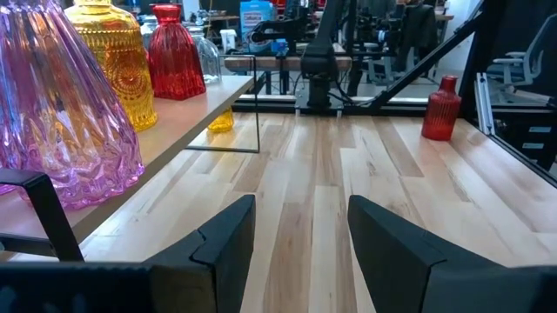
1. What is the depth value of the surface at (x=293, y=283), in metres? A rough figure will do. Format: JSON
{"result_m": 0.28}
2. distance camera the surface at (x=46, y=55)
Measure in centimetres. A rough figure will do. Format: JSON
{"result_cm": 14}
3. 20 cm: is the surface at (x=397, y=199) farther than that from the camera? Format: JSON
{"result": true}
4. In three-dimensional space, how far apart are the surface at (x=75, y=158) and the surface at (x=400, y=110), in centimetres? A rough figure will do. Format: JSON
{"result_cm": 72}
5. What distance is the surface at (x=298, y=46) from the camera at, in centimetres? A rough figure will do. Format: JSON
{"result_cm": 185}
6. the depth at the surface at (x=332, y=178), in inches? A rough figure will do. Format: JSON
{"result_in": 18}
